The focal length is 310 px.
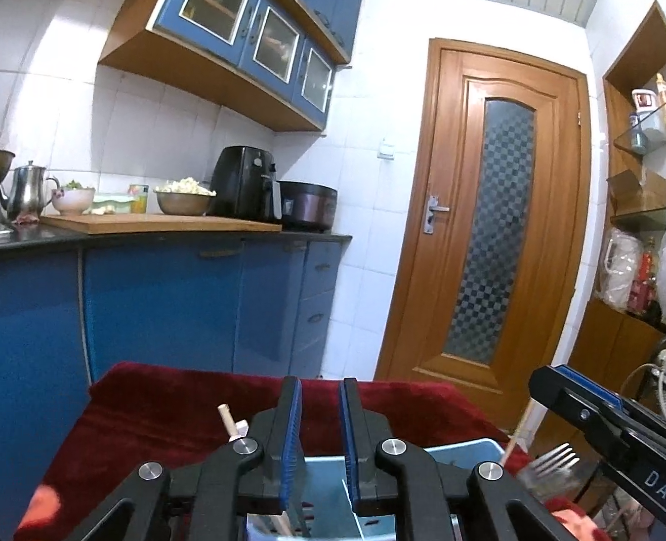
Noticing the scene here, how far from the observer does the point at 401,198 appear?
1.44 meters

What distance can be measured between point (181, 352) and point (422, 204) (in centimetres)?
117.8

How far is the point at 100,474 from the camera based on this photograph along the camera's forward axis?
183 mm

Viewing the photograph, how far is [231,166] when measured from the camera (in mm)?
1065

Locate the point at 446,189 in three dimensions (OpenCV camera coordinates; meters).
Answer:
(0.523, -0.385, 1.352)

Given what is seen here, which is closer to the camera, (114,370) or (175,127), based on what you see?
(114,370)

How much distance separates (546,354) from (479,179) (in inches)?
34.72

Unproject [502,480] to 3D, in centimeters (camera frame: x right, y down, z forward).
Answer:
(4.4, 5.1, 5.7)

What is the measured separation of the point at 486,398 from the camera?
1.33 m

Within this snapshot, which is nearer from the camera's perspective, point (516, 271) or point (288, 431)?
point (288, 431)

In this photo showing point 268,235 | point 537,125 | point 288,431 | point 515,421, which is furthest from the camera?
point 515,421

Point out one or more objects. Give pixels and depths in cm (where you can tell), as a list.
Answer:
- metal fork [555,460]
- red cloth [168,404]: 32.8 cm
- chopstick [517,434]

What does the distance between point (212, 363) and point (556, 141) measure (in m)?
1.68

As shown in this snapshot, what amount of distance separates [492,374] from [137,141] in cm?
181.1

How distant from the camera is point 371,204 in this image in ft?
4.89

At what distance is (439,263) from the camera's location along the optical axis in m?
1.40

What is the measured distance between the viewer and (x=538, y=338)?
122.4 cm

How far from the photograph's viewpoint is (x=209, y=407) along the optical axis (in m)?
0.34
